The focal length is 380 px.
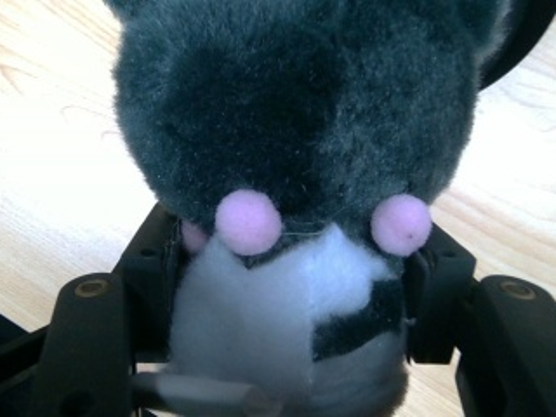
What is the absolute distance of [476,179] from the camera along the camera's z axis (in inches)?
9.21

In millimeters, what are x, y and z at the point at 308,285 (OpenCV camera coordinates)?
(5, 14, 70)

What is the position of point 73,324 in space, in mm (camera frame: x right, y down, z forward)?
(-33, 19, 58)

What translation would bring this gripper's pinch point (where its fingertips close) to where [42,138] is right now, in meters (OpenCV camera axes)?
(-0.148, -0.053, 0.113)

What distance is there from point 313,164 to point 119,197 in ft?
0.64

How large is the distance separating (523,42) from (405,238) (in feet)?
0.61

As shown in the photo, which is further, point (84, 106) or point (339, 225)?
point (84, 106)

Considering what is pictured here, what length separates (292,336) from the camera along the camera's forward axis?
0.229 ft

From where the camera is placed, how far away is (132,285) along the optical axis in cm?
7.2

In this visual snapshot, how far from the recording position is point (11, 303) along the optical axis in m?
0.24

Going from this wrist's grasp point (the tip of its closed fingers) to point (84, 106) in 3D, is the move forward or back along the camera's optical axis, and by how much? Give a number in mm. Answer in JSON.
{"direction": "forward", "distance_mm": 111}

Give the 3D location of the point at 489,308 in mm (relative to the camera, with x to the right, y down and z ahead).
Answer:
(37, 18, 69)

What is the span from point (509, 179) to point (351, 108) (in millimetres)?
212

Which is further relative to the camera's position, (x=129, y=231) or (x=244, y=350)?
(x=129, y=231)

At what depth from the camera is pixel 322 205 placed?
6.9cm

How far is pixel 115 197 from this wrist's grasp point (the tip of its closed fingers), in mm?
157

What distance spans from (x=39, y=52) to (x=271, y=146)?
0.23 metres

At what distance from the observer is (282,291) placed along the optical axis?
7.0 centimetres

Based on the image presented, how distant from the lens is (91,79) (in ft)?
0.73

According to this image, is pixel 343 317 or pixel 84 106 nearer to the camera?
pixel 343 317

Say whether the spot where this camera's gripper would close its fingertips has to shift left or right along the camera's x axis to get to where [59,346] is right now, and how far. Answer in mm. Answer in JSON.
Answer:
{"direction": "left", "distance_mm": 32}

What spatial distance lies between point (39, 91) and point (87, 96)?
31mm

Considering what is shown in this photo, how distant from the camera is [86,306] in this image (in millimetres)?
63

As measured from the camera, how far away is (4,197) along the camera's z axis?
0.23m

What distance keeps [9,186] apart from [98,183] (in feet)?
0.19
